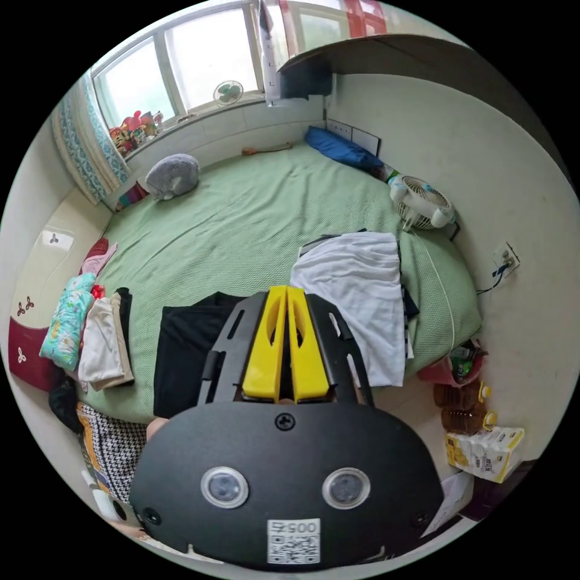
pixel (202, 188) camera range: 0.841 m
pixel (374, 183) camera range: 0.649 m
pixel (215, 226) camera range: 0.615 m
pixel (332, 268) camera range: 0.367 m
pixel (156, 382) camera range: 0.357 m
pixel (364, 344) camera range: 0.322 m
